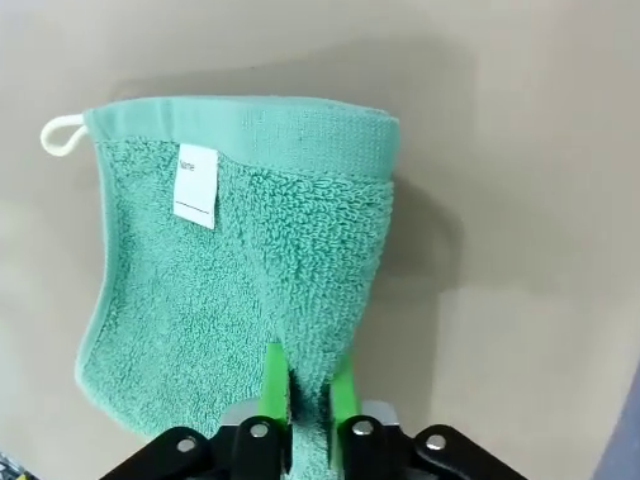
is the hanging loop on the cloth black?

No, the loop is white.

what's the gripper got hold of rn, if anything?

It's pinching a teal terry cloth between its jaws.

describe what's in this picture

A gripper with green fingertips is holding a teal terry cloth with a white loop and a name label, over a plain beige surface.

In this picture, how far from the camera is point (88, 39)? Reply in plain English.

Seen from the camera, point (88, 39) lies at a depth of 227 mm.

